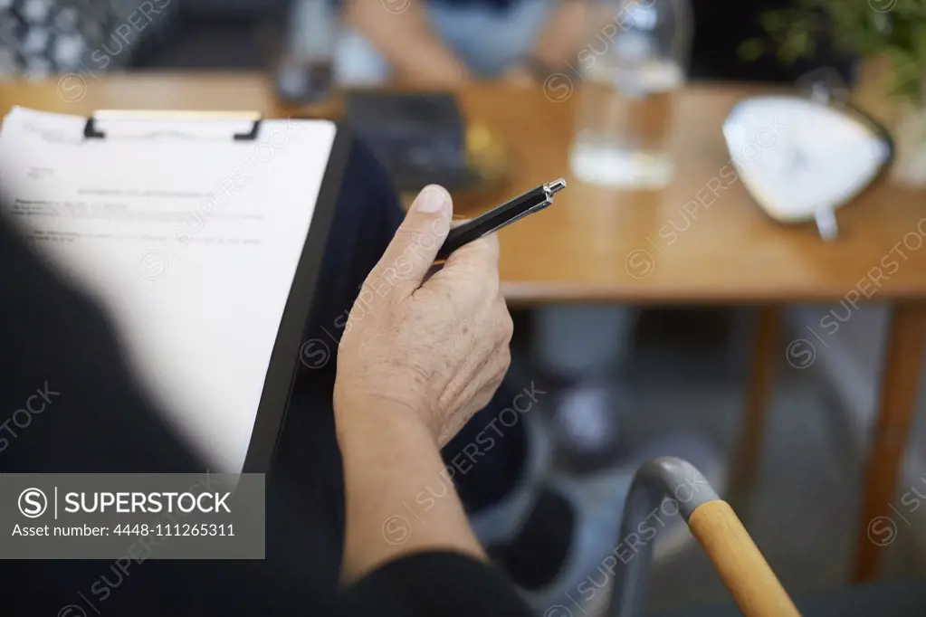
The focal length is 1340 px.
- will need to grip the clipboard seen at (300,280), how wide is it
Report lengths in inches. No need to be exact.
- 9 inches
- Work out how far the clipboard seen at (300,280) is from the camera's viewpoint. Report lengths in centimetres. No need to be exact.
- 82 centimetres
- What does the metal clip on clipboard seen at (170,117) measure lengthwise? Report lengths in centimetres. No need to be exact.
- 12 centimetres
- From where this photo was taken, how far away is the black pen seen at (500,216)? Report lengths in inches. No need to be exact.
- 32 inches
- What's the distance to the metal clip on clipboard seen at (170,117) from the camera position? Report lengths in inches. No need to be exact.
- 36 inches
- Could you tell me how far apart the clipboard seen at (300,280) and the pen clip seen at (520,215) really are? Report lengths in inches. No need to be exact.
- 5 inches
